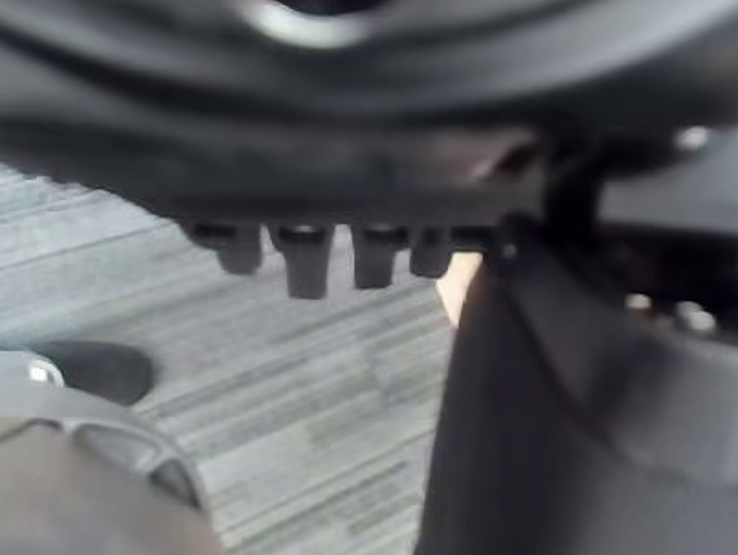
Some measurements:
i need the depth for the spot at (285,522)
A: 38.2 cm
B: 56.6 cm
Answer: B: 56.6 cm
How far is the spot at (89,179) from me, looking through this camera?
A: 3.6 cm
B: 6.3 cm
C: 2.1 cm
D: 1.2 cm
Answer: B: 6.3 cm
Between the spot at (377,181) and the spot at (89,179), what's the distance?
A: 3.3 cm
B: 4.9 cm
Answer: A: 3.3 cm
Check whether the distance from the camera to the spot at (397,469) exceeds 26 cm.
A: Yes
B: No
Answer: A: Yes
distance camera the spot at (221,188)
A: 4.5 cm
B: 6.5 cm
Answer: B: 6.5 cm
